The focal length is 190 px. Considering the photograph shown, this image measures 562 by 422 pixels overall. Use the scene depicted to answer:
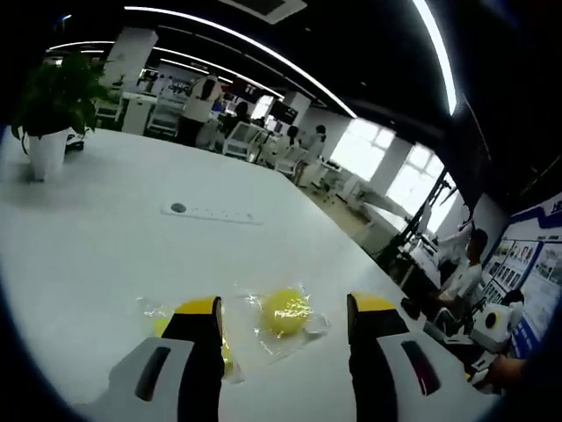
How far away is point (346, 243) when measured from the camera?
735 mm

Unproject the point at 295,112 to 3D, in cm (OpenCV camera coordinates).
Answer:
(22.8, -205.1, 346.8)

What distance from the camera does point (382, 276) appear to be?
623 millimetres

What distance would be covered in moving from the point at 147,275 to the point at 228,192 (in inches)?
17.13

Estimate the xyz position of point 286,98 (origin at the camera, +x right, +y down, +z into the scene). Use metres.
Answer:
(0.087, -4.360, 6.237)

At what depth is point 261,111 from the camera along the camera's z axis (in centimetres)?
660.5

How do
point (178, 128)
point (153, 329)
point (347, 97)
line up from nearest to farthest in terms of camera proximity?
point (153, 329) < point (178, 128) < point (347, 97)

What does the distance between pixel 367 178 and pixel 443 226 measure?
250.4cm

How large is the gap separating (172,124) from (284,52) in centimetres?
299.7

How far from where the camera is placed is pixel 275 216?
64.0cm

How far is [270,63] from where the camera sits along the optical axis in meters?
4.194

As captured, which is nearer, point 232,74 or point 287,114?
point 287,114

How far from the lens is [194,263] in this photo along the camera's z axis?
12.11 inches

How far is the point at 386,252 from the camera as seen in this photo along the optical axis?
35.51 inches

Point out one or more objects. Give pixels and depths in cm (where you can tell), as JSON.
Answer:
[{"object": "flush socket strip", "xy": [212, 212], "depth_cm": 47.5}, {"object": "potted plant", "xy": [55, 106]}, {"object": "rectangular block", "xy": [162, 325]}, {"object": "round block", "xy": [287, 311], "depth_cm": 27.0}]

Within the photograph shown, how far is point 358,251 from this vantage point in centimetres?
72.7

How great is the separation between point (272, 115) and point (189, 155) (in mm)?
3061

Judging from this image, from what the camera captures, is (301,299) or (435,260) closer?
(301,299)
